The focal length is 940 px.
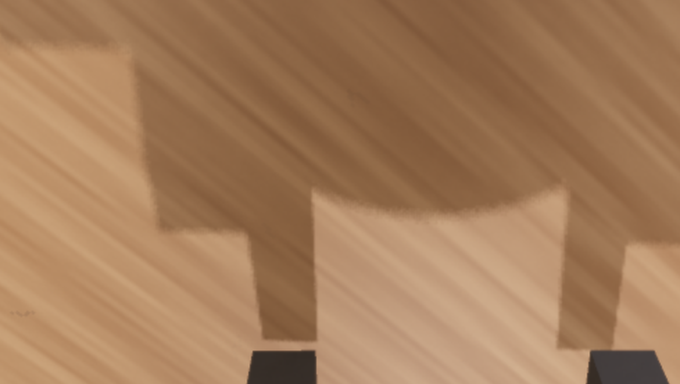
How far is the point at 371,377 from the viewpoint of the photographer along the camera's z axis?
137mm

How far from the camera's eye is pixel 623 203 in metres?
0.122

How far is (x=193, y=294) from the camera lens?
13.2cm

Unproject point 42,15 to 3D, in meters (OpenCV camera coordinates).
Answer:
(-0.036, -0.021, 0.115)

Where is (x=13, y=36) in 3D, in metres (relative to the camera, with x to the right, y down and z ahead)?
(-0.040, -0.019, 0.117)

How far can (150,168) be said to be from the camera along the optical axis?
0.124 m

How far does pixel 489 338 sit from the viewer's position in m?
0.133

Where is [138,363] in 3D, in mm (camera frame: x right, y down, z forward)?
(-30, 25, 138)

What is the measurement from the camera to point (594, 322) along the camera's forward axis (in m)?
0.131

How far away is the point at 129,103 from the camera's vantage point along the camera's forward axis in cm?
12.0

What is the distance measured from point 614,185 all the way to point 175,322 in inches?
2.50

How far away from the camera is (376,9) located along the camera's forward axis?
11.3 centimetres

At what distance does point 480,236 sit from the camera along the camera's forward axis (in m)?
0.126
